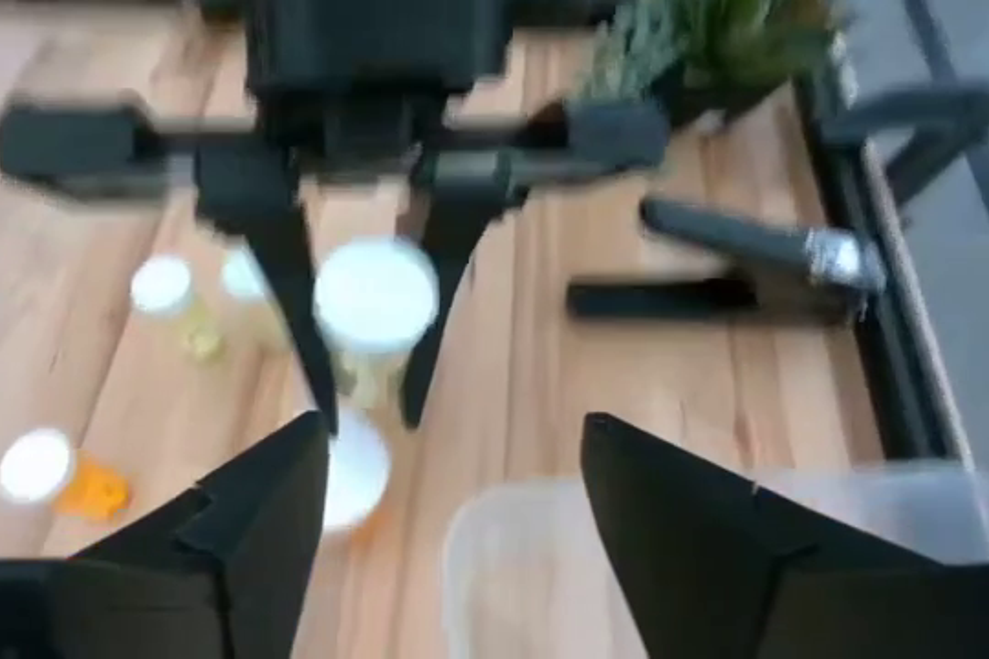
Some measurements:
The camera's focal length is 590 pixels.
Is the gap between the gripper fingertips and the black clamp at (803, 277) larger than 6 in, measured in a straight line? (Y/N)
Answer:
Y.
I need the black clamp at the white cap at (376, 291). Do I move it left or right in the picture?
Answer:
Left.
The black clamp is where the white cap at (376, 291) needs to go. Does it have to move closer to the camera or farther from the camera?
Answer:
Farther.
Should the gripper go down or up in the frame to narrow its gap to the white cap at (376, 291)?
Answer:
Up.
